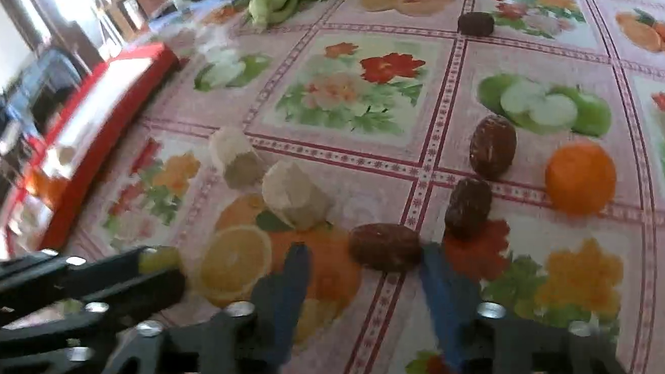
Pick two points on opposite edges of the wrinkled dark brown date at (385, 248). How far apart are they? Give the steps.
Actual size ≈ 2.0 cm
Endpoints: (385, 223), (385, 272)
Size in pixels = 272 - 223 = 49 px
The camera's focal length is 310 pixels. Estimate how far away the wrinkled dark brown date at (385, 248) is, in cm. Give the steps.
Depth = focal length * actual size / size in pixels = 310 * 2.0 / 49 = 12.7 cm
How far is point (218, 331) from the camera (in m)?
0.066
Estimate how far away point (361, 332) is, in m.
0.114
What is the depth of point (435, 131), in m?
0.160
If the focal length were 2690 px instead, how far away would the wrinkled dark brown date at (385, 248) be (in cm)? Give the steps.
Depth = focal length * actual size / size in pixels = 2690 * 2.0 / 49 = 109.8 cm
